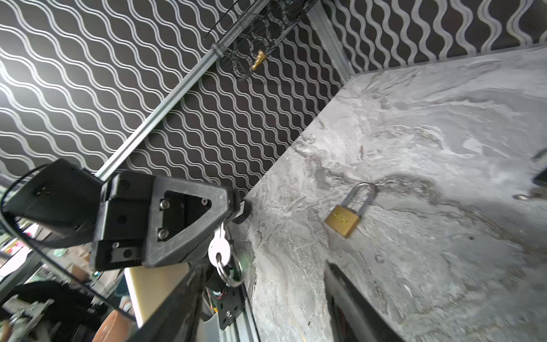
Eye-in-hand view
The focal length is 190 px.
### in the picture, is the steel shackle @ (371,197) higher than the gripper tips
yes

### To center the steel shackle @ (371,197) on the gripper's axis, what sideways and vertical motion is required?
218 millimetres to the right and 134 millimetres down

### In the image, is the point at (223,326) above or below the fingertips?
below

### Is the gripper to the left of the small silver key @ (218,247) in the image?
no

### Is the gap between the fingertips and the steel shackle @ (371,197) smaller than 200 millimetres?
no

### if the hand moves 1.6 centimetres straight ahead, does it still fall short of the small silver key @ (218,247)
yes

